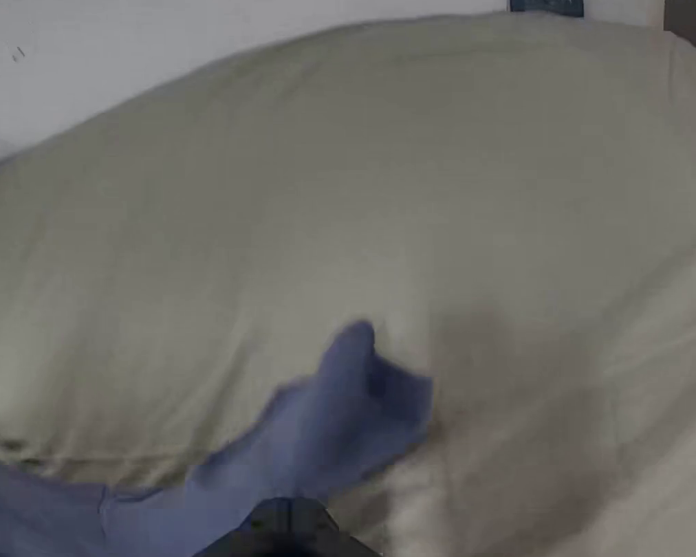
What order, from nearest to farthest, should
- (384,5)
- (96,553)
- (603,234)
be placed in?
(96,553), (603,234), (384,5)

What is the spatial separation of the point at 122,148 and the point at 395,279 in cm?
55.7

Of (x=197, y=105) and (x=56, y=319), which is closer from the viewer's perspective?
(x=56, y=319)

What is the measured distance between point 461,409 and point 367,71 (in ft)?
1.61

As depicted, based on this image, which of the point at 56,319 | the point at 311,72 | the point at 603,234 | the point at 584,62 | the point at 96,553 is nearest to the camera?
the point at 96,553

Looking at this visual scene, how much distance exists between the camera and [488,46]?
0.53 metres

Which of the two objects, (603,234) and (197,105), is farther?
(197,105)

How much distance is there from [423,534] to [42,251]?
568 mm

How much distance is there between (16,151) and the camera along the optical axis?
945 millimetres

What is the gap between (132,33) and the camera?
0.73 m

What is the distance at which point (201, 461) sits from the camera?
22.2cm

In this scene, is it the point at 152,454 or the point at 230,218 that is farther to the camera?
the point at 230,218

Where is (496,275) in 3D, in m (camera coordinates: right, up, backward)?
(0.105, 0.004, -0.266)

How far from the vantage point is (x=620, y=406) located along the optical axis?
0.629ft

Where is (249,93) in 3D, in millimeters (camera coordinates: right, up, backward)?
(-146, 296, -566)

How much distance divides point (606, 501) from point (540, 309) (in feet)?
0.42

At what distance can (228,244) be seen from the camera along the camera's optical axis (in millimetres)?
343

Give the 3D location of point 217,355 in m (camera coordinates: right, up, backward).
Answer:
(-0.095, -0.055, -0.271)

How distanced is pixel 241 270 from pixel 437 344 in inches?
6.78

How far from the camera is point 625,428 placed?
183 millimetres

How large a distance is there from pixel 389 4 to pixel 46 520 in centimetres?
99.6

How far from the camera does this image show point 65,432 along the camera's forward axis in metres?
0.25

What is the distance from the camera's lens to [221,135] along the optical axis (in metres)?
0.49
